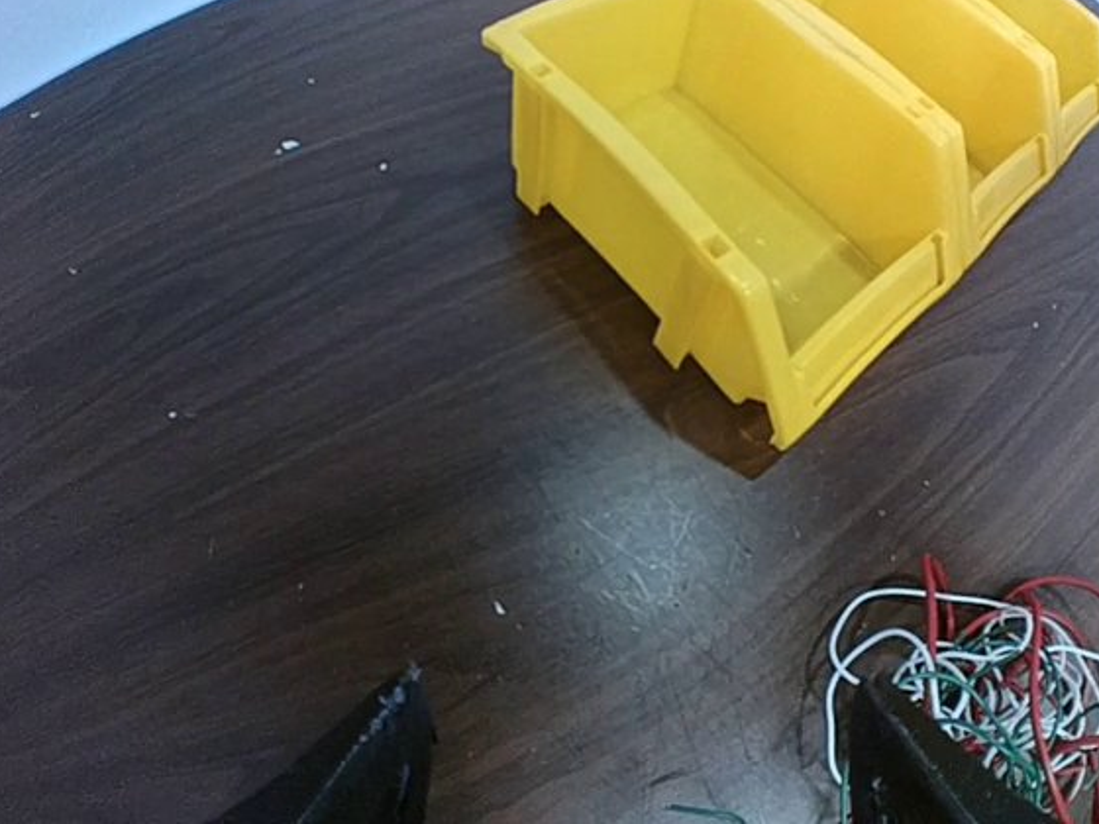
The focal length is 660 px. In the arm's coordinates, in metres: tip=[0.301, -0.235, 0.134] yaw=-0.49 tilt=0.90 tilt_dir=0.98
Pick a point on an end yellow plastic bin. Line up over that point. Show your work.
End yellow plastic bin: at (762, 185)
Going straight down, the gripper lands at: (591, 697)
Offset right in the image ~ 0.072 m
Offset up in the image ~ 0.218 m
Image right, in the arm's axes = (cos(yaw), sin(yaw)) = (cos(-0.49), sin(-0.49)) = (0.882, -0.471)
Image up, in the arm's axes = (-sin(yaw), cos(yaw)) = (0.471, 0.882)
Move = offset right * image right + offset up * image up = 0.072 * (0.882, -0.471) + 0.218 * (0.471, 0.882) = (0.166, 0.158) m
Goal = tip + move = (0.301, -0.235) + (0.166, 0.158) = (0.467, -0.077) m
Length of the move = sqrt(0.166**2 + 0.158**2) = 0.229 m
Lined up before moving (within 0.02 m)? 0.229 >= 0.02, so no
